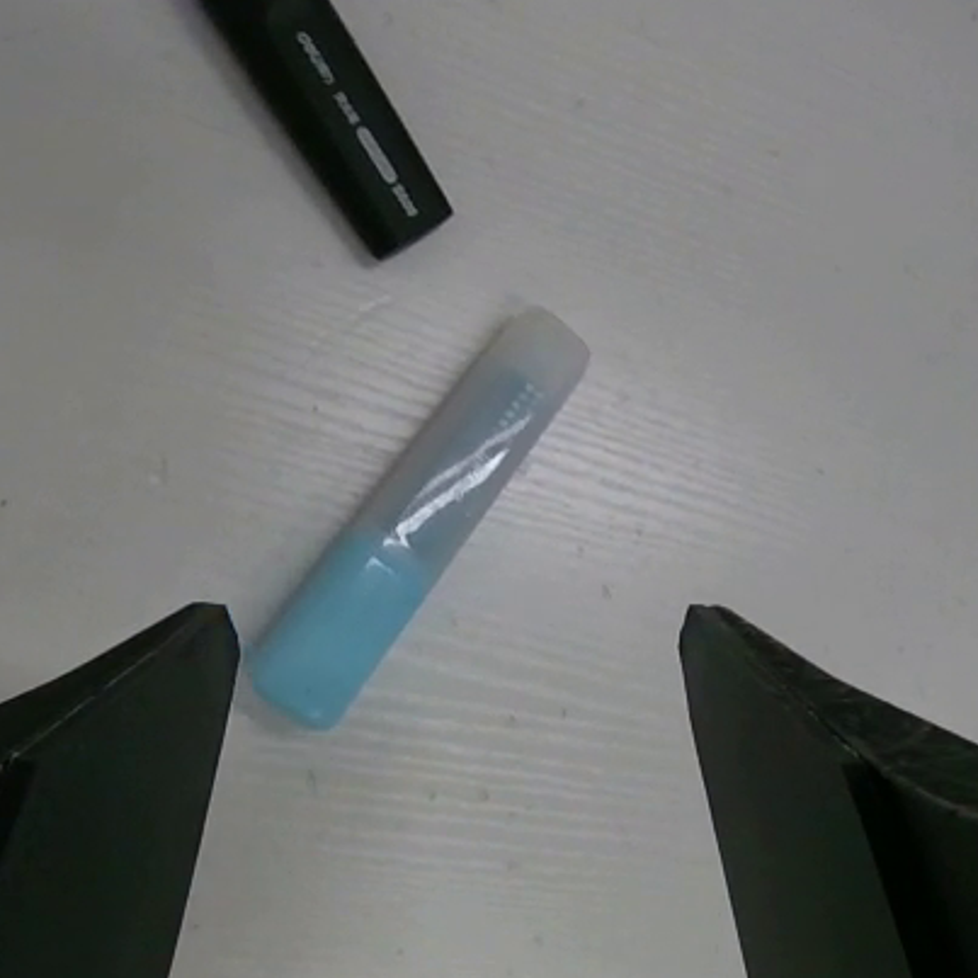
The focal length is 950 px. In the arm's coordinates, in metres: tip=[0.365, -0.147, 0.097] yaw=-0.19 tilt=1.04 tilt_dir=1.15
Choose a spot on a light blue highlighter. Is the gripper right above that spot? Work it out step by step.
Light blue highlighter: pixel (348, 615)
Where the gripper would land: (357, 625)
Offset right in the picture ≈ -0.002 m
Offset up in the picture ≈ 0.002 m
Picture right, in the arm's axes = (cos(yaw), sin(yaw)) = (cos(-0.19), sin(-0.19)) = (0.982, -0.189)
Picture up, in the arm's axes = (-sin(yaw), cos(yaw)) = (0.189, 0.982)
Move = offset right × picture right + offset up × picture up = -0.002 × (0.982, -0.189) + 0.002 × (0.189, 0.982) = (-0.002, 0.002) m
New position = tip + move = (0.365, -0.147) + (-0.002, 0.002) = (0.363, -0.145) m
Distance to move = √((-0.002)² + 0.002²) = 0.003 m
Lined up (within 0.02 m)? 0.003 < 0.02, so yes
